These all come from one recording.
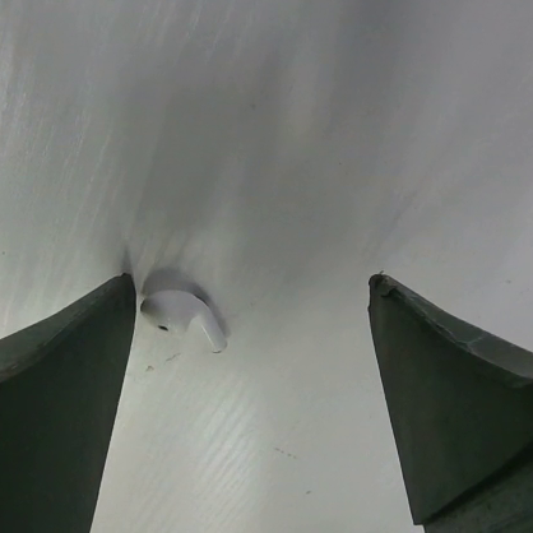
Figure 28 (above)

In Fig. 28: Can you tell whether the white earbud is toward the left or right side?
Left
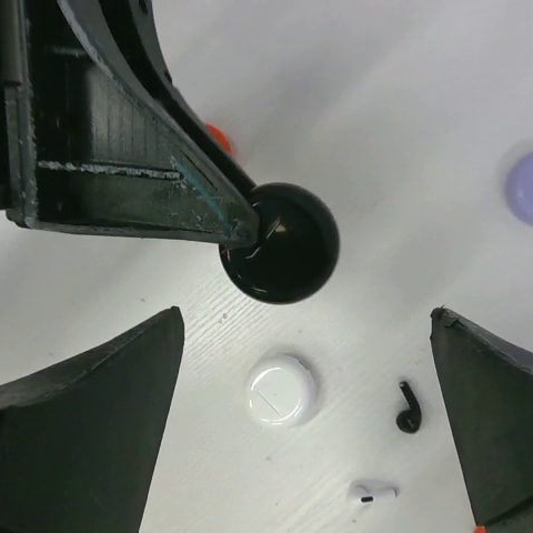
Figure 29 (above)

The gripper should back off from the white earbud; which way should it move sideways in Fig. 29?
Left
